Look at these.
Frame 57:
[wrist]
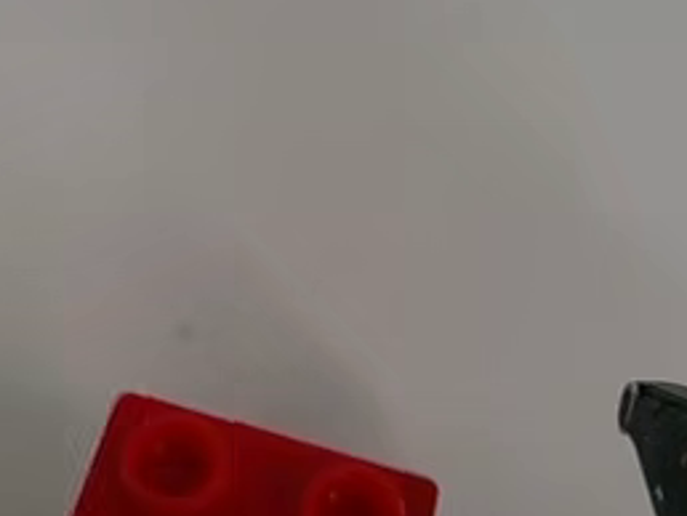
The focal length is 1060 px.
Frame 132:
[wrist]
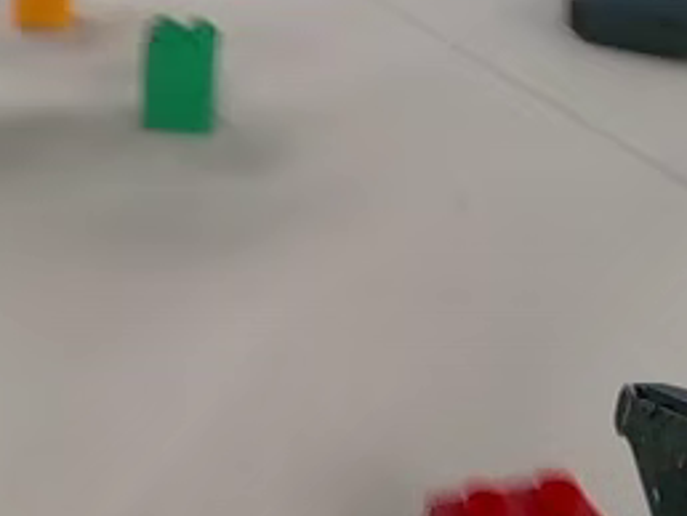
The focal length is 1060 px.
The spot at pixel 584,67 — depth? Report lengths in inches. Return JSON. {"estimate_in": 23.4}
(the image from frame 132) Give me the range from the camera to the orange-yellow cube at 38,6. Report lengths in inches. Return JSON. {"estimate_in": 21.3}
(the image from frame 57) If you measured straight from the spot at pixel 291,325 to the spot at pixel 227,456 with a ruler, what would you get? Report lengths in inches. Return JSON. {"estimate_in": 2.0}
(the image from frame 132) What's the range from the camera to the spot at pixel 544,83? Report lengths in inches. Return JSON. {"estimate_in": 22.2}
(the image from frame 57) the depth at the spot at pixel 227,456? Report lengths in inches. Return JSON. {"estimate_in": 4.0}
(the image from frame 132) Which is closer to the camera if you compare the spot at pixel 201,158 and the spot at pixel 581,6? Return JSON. {"estimate": "spot at pixel 201,158"}
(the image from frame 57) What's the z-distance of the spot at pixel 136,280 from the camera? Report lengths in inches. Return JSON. {"estimate_in": 6.0}
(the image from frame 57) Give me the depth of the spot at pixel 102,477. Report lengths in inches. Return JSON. {"estimate_in": 4.0}
